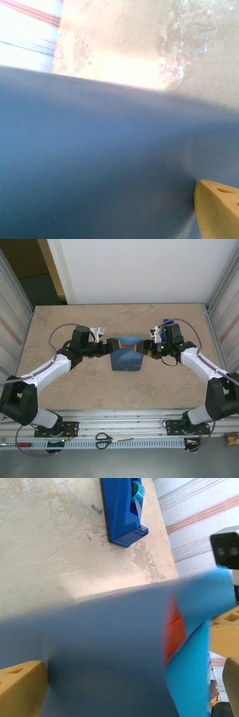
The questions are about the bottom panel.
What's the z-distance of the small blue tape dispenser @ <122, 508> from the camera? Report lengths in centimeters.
37.4 centimeters, roughly.
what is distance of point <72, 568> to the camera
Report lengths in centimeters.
It's 31.6 centimeters away.
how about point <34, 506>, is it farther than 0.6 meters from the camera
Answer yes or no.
no
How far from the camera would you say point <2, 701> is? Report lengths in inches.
Roughly 2.6 inches from the viewpoint.
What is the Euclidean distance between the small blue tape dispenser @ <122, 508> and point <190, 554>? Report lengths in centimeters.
Close to 39.4 centimeters.
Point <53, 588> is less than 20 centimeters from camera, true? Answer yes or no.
no
